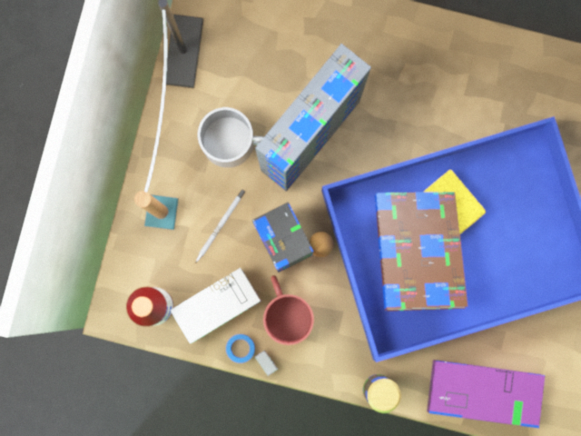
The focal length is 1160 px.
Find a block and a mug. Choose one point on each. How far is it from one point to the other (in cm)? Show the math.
Block: pixel (266, 362), depth ≈ 194.0 cm
Mug: pixel (287, 317), depth ≈ 196.7 cm
Difference in the image plane ≈ 8.1 cm
Depth difference = 196.7 - 194.0 = 2.7 cm
Straight-line distance = √(difference in the image plane² + depth difference²) = √(8.1² + 2.7²) = 8.5 cm
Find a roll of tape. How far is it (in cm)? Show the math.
Pixel: (232, 355)
Edge pixels: (230, 338), (250, 358)
Apparent span = √((250 - 230)² + (358 - 338)²) = 28 px
Physical span ≈ 4.7 cm
Depth = focal length × physical span / apparent span = 1160 × 4.7 / 28 = 194.7 cm
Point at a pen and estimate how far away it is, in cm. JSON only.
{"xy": [221, 224], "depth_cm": 197.4}
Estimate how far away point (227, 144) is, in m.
1.989
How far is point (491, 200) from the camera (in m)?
1.982
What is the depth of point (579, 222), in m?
1.935
